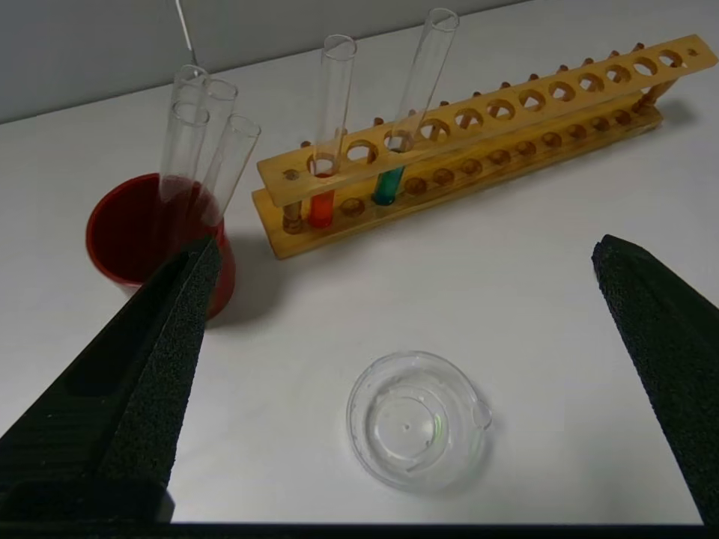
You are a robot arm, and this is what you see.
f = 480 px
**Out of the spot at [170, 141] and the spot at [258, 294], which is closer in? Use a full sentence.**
Depth-wise, of the spot at [170, 141] and the spot at [258, 294], the nearer is the spot at [170, 141].

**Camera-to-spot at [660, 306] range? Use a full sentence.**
In camera coordinates, the spot at [660, 306] has a depth of 0.094 m.

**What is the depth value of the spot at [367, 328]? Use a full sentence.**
The spot at [367, 328] has a depth from the camera of 0.376 m.

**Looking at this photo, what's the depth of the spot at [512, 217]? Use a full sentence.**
The camera's distance to the spot at [512, 217] comes out to 0.431 m.

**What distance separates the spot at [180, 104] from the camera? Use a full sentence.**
The range from the camera to the spot at [180, 104] is 0.238 m.

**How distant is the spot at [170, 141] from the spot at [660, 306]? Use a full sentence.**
The direct distance between the spot at [660, 306] and the spot at [170, 141] works out to 0.237 m.

